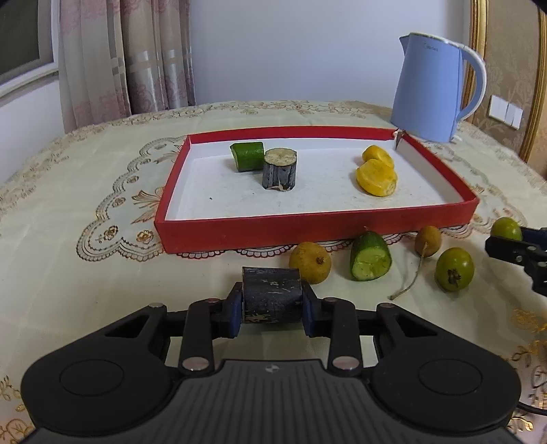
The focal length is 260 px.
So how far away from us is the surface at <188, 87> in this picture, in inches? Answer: About 42.9 inches.
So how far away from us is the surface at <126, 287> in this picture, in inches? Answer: About 6.6 inches.
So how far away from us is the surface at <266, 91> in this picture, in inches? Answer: About 44.3 inches.
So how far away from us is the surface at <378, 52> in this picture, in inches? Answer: About 35.7 inches.
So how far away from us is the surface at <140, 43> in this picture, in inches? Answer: About 25.0 inches.
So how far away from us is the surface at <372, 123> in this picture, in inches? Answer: About 18.7 inches.
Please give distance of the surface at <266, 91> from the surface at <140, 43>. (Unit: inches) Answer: About 25.7 inches.
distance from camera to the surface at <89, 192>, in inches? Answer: About 10.8 inches.
